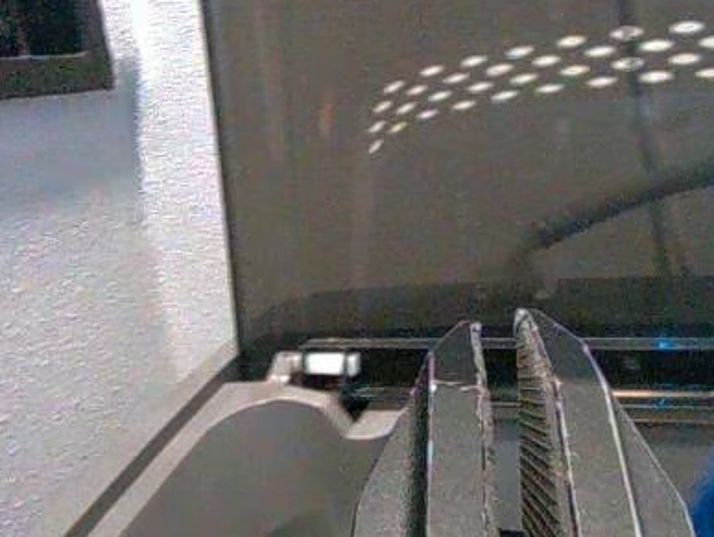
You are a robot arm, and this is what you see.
The camera sees the surface at (506, 72) at a depth of 33.3 centimetres.
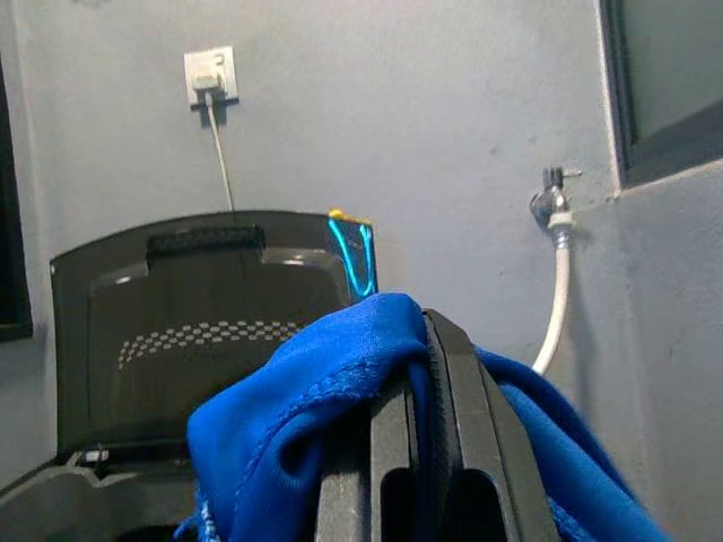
The camera sees the surface at (62, 487) at a depth of 53.5 centimetres.
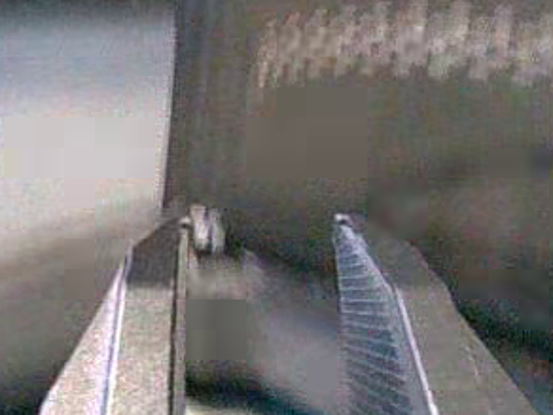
The camera sees the surface at (459, 69) at a depth of 39.3 centimetres.
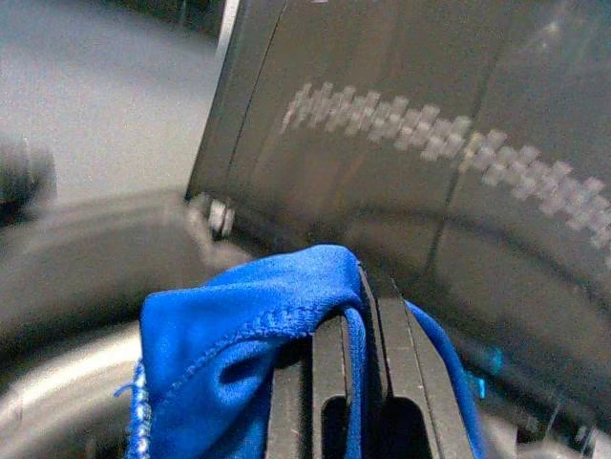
The camera sees the surface at (540, 243) at a depth of 24.9 centimetres.
